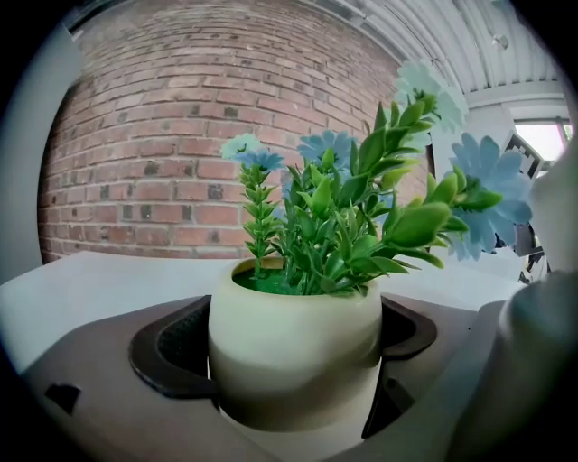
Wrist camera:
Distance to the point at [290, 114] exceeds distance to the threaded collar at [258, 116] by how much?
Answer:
There isn't a threaded collar in this view.
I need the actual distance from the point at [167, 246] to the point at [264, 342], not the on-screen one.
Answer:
15.5 in
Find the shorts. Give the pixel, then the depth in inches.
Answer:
No shorts in view, so I can't say.
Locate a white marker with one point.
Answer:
I don't see any white marker in this image.
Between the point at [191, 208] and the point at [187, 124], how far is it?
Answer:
9.2 in
